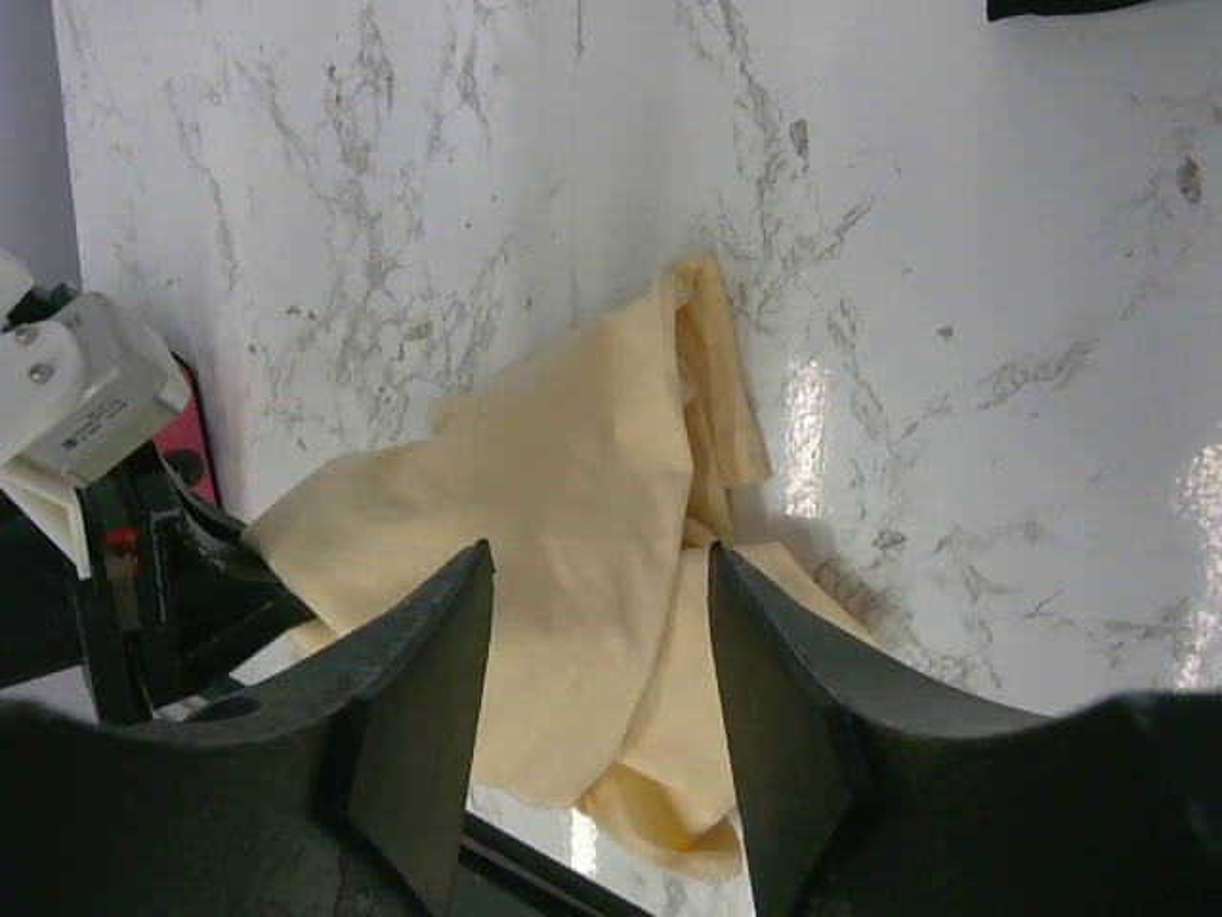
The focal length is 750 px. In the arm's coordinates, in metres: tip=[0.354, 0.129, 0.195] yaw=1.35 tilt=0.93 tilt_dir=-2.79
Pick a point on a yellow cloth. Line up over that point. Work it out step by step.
Yellow cloth: pixel (592, 459)
Spot straight below the gripper: (868, 467)
Error right in the image ≈ -0.101 m
Error up in the image ≈ 0.001 m
Image right, in the arm's axes = (cos(yaw), sin(yaw)) = (cos(1.35), sin(1.35)) = (0.219, 0.976)
Image up, in the arm's axes = (-sin(yaw), cos(yaw)) = (-0.976, 0.219)
Move = error right * image right + error up * image up = -0.101 * (0.219, 0.976) + 0.001 * (-0.976, 0.219) = (-0.023, -0.098) m
New position = tip + move = (0.354, 0.129) + (-0.023, -0.098) = (0.331, 0.031) m
Length of the move = sqrt((-0.023)^2 + (-0.098)^2) = 0.101 m
Lined up to begin with (within 0.02 m)? 0.101 >= 0.02, so no
